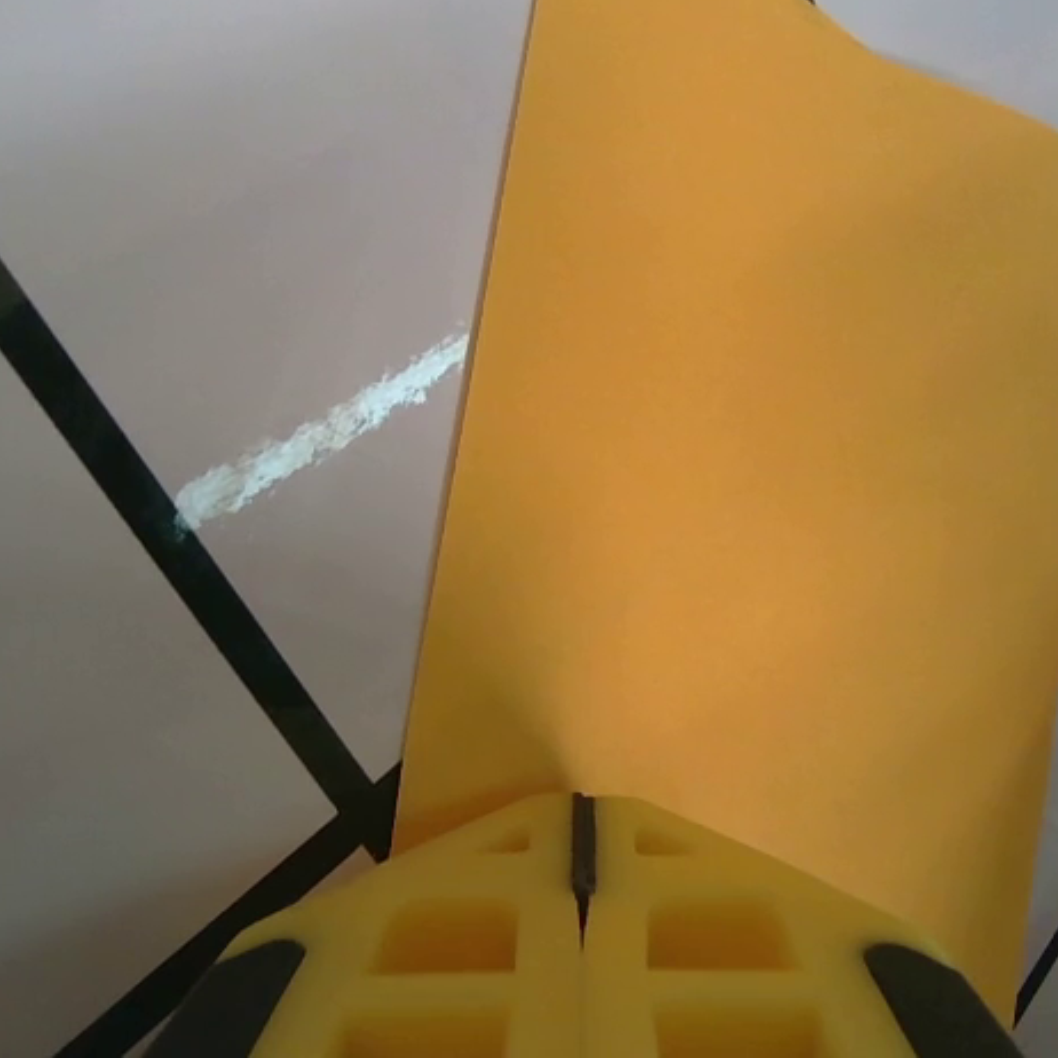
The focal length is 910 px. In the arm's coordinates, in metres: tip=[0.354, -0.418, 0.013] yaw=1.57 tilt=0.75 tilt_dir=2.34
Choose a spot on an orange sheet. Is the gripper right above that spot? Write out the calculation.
Orange sheet: at (754, 559)
Where the gripper would land: (565, 834)
Gap right in the image ≈ 0.026 m
Gap up in the image ≈ 0.029 m
Image right, in the arm's axes = (cos(yaw), sin(yaw)) = (cos(1.57), sin(1.57)) = (0.001, 1.000)
Image up, in the arm's axes = (-sin(yaw), cos(yaw)) = (-1.000, 0.001)
Move = gap right · image right + gap up · image up = 0.026 · (0.001, 1.000) + 0.029 · (-1.000, 0.001) = (-0.029, 0.026) m
New position = tip + move = (0.354, -0.418) + (-0.029, 0.026) = (0.325, -0.392) m
Length of the move = √((-0.029)² + 0.026²) = 0.039 m
Lined up (within 0.02 m)? 0.039 ≥ 0.02, so no
